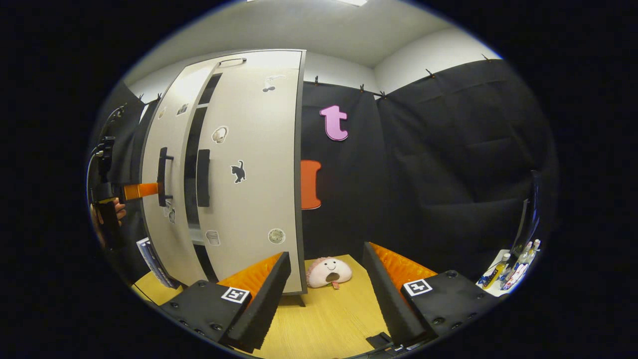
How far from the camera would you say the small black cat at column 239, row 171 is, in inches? 14.1
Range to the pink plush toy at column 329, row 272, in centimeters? 71.3
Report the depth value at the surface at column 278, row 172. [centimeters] 39.2
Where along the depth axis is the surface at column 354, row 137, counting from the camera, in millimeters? 1053
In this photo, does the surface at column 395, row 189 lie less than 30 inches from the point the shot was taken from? No
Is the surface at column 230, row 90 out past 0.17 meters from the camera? Yes
